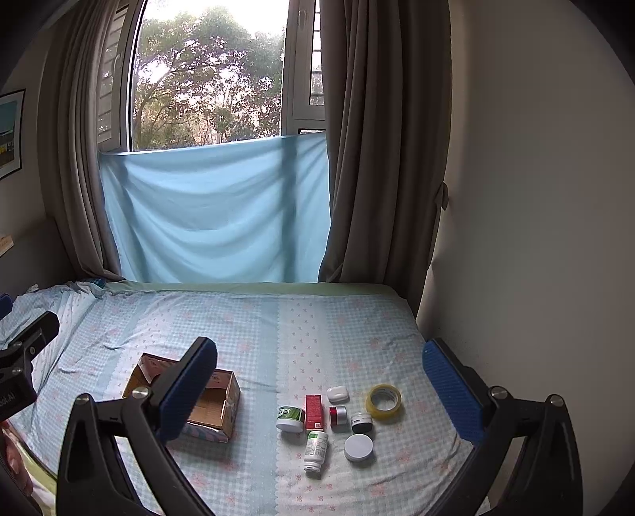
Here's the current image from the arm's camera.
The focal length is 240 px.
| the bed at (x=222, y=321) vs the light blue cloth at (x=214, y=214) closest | the bed |
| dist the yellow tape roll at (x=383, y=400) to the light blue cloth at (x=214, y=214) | 106.2 centimeters |
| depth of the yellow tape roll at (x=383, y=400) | 60.1 centimeters |
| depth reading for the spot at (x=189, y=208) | 106.1 centimeters |
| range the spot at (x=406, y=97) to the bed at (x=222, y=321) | 109.8 centimeters |
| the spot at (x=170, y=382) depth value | 7.5 centimeters |
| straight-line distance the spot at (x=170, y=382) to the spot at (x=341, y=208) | 89.1 centimeters |
